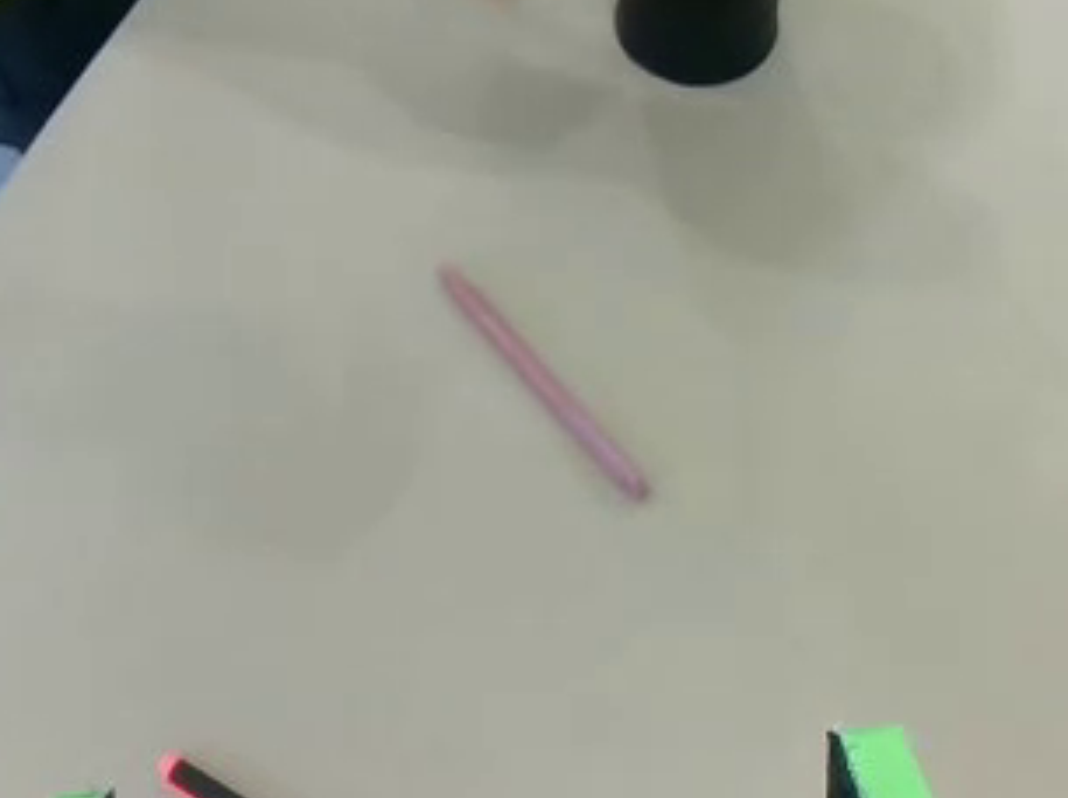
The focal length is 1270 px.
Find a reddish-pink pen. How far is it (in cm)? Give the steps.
Location: (460, 288)
Opposite edges: (441, 269), (644, 496)
Size in the image = √((644 - 441)² + (496 - 269)²) = 305 px
True size ≈ 14.1 cm
Distance = focal length · true size / size in the image = 1270 · 14.1 / 305 = 58.7 cm
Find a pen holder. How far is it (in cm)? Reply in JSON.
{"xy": [702, 12], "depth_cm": 54.7}
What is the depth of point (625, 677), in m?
0.517
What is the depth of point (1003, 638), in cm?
50.1
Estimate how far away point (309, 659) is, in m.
0.534
